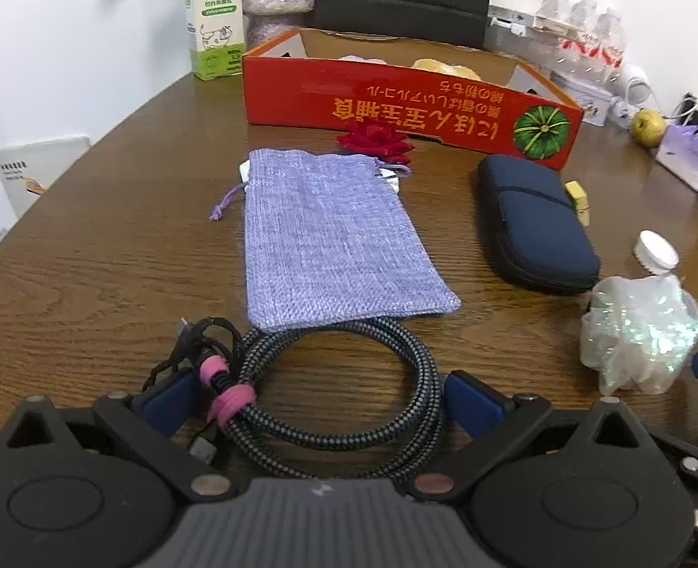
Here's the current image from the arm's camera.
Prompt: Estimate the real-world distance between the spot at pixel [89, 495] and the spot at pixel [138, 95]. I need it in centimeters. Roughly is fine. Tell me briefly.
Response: Straight line: 82 centimeters.

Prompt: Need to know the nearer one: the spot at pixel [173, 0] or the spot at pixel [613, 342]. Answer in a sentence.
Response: The spot at pixel [613, 342] is in front.

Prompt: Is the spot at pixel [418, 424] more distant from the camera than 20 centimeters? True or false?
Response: False.

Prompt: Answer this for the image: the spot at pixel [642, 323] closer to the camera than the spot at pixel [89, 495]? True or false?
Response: False.

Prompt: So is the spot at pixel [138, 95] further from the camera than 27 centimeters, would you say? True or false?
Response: True.

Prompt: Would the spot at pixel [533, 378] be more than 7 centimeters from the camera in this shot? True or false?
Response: True.

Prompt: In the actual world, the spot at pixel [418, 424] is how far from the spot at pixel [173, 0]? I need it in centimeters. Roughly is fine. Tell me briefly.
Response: About 75 centimeters.

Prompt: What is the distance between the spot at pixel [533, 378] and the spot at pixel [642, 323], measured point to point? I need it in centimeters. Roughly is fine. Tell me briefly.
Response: Approximately 6 centimeters.

